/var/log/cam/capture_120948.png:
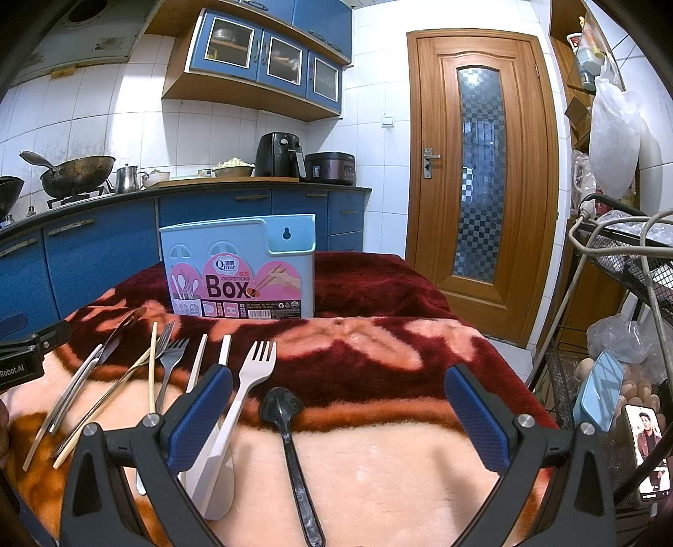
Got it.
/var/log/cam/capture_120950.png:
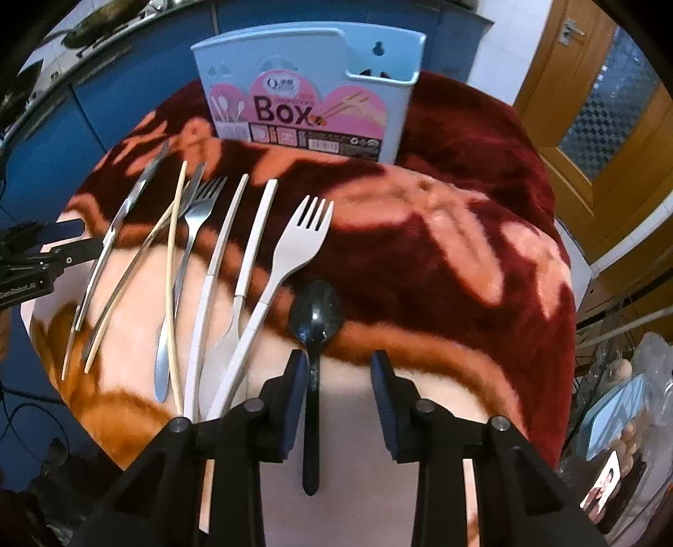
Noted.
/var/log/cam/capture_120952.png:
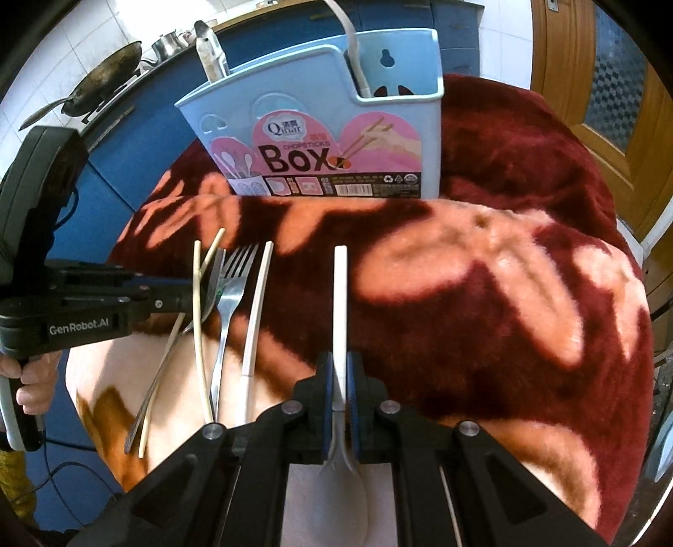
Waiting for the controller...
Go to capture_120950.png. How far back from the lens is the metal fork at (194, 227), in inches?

6.2 inches

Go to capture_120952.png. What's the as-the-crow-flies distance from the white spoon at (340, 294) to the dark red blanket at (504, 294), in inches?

3.5 inches

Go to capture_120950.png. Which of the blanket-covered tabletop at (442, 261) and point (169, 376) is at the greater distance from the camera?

the blanket-covered tabletop at (442, 261)

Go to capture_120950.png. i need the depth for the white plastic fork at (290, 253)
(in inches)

5.8 inches

